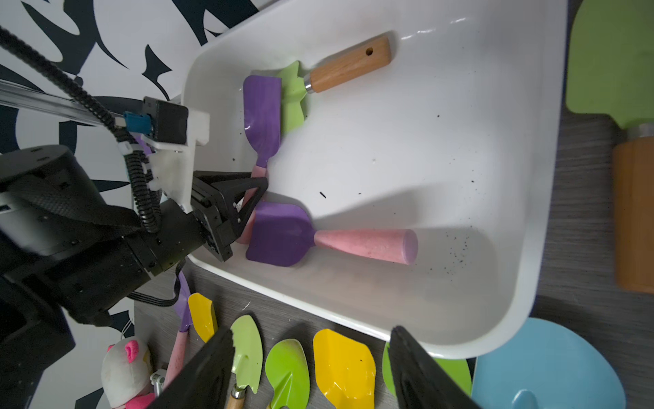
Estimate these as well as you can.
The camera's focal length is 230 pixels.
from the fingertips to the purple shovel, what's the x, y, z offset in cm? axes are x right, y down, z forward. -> (-6.5, -15.8, 19.1)
